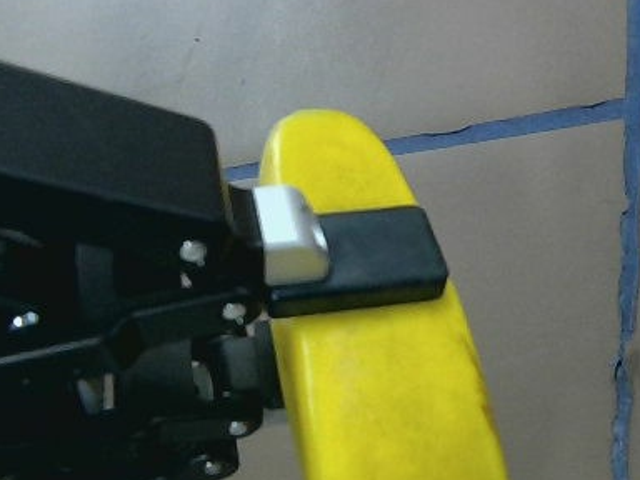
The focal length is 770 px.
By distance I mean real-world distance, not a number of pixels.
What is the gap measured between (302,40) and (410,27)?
8.5 cm

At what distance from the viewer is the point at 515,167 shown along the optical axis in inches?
14.69

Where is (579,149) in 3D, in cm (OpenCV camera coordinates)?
(11.9, -4.2, 35.4)

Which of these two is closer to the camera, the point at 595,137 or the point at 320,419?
the point at 320,419

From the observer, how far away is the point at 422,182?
409mm

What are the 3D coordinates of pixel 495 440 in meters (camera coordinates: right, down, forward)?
(0.033, 0.038, 0.144)

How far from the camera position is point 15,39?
783 mm

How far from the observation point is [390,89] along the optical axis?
43.9 cm

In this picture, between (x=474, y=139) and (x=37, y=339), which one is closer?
(x=37, y=339)

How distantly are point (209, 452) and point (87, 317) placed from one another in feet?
0.194

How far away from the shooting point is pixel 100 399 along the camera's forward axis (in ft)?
0.574

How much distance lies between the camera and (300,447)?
0.475 ft

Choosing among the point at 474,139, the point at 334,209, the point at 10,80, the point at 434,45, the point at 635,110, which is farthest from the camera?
the point at 434,45

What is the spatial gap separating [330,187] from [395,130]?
25.4 cm

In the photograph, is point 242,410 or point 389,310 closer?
point 389,310

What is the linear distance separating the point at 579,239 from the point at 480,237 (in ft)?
0.165

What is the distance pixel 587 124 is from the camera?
354 millimetres

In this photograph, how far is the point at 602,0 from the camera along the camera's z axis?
364 mm

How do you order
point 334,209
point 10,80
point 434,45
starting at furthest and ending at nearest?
1. point 434,45
2. point 334,209
3. point 10,80

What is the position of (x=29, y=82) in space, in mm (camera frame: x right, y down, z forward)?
(-52, -28, 140)

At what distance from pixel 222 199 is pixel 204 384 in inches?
2.32

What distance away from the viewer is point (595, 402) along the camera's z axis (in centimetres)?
32.0

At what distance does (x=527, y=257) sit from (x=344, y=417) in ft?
0.771
